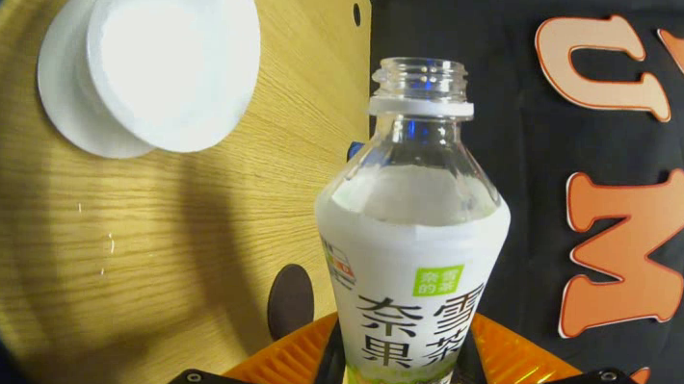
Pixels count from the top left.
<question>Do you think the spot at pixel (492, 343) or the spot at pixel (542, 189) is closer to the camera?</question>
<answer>spot at pixel (492, 343)</answer>
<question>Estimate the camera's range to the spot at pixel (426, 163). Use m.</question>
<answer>0.071</answer>
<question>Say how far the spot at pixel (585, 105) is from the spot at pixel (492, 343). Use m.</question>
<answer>0.552</answer>
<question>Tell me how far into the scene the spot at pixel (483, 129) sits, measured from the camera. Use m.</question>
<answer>0.485</answer>
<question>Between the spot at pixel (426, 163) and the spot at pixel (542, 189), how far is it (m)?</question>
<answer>0.487</answer>
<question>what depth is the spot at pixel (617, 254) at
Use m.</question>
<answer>0.366</answer>
